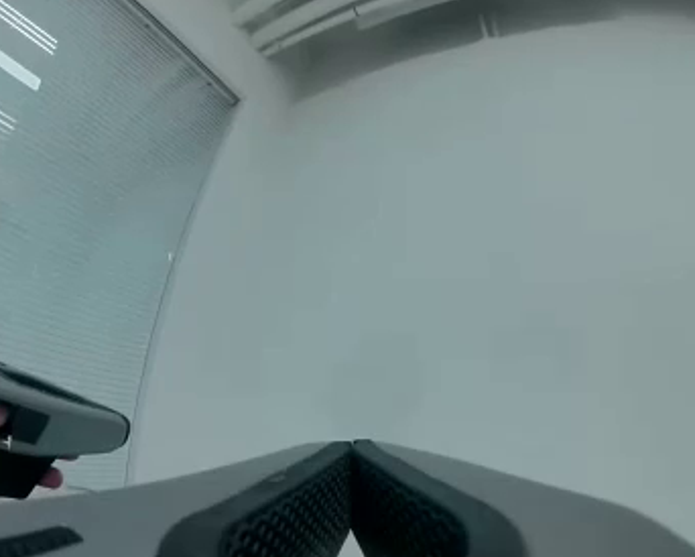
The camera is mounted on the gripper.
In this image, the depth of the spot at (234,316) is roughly 111.1 cm.
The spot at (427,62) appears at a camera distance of 123.0 cm.
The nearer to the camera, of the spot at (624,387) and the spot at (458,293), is the spot at (624,387).
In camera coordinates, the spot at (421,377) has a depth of 76.0 cm.
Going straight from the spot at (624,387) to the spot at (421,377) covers 49.3 cm.
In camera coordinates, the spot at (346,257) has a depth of 101.9 cm.
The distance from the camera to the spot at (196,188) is 120.6 cm.
